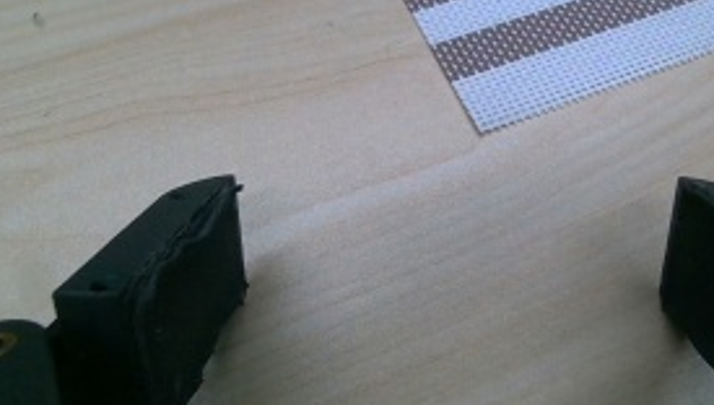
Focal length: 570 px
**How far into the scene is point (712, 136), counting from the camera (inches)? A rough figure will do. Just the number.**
4

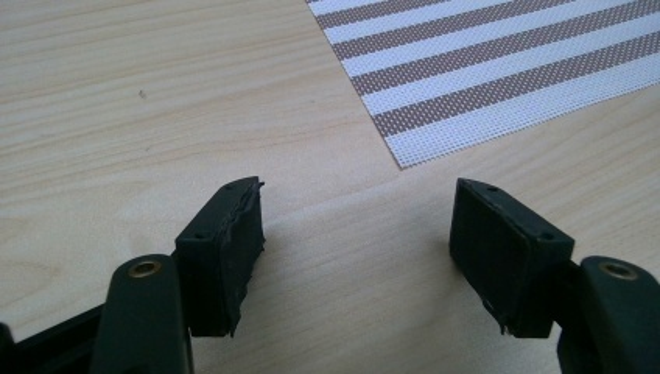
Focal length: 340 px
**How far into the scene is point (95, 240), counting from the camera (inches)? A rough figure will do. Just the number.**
4

